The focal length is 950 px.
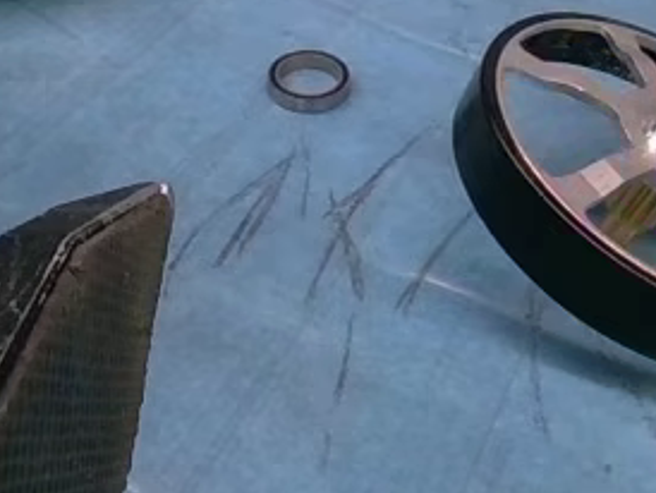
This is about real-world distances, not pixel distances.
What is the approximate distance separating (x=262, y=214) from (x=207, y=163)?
0.066ft

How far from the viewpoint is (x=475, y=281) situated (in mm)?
192

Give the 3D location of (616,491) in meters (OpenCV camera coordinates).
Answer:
(0.048, 0.041, 0.161)

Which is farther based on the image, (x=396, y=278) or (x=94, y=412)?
(x=396, y=278)

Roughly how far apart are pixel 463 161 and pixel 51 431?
0.398 ft

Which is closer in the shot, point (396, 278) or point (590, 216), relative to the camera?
point (590, 216)

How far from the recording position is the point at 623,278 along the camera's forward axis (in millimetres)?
161

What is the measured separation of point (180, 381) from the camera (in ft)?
0.573

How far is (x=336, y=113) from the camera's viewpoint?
0.226 metres

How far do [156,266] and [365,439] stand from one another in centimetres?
7.7

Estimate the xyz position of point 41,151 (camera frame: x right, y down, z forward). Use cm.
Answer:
(-6.4, -2.2, 21.6)

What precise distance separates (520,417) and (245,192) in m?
0.076

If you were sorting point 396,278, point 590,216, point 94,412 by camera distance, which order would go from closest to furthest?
point 94,412 < point 590,216 < point 396,278

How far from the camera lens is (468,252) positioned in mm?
198

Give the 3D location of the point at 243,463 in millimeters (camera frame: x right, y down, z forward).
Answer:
(-14, 36, 164)

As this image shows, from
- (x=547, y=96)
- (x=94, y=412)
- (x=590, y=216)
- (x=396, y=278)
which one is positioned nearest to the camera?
(x=94, y=412)

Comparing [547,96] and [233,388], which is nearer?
[233,388]

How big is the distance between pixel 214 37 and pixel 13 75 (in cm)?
5.1

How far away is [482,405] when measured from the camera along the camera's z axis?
172 millimetres

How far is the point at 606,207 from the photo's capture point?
173 mm

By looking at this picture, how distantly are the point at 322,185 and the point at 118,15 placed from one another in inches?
3.20

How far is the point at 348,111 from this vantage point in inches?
8.92

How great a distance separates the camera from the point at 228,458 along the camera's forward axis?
16.4 cm
